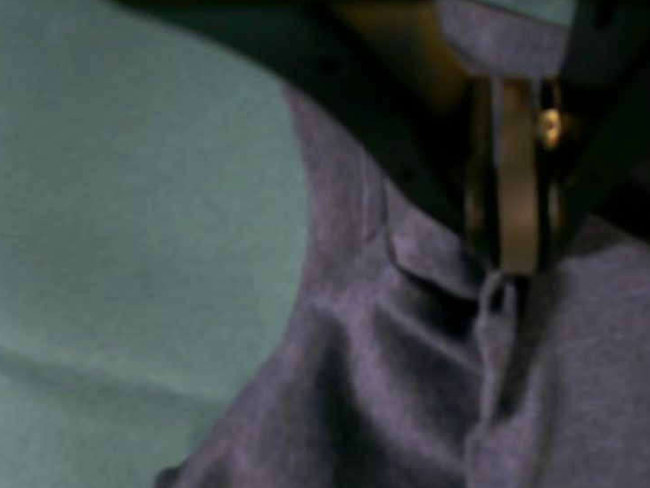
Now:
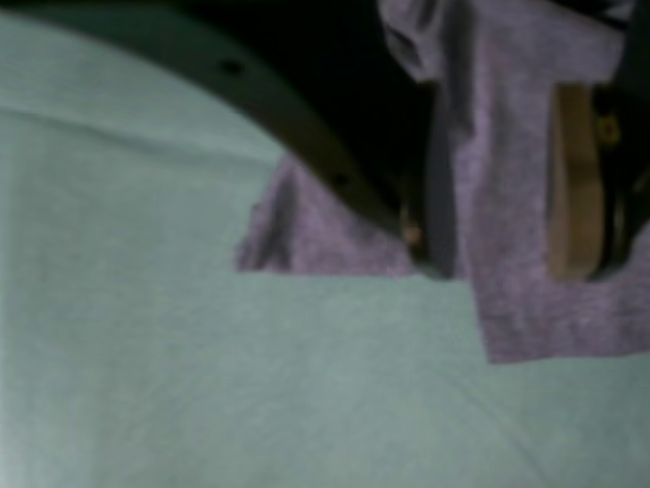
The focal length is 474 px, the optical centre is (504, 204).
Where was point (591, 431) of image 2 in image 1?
out of view
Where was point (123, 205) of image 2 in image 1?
[0, 462]
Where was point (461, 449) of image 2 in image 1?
out of view
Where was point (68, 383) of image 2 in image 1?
out of view
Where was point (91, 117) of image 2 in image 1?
out of view
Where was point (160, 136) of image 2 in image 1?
[64, 371]
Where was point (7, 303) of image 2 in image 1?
out of view
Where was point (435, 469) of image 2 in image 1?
out of view
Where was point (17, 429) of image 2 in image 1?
out of view
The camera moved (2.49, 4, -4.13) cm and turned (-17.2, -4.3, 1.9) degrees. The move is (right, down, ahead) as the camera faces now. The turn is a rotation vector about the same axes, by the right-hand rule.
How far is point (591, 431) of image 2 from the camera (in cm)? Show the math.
Match in image 1: out of view, so can't triangulate
Depth by eye ≈ 23.5 cm
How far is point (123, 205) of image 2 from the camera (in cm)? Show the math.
Match in image 1: (0, 462)
Lens distortion: too large to triangulate
Depth by eye ≈ 22.8 cm
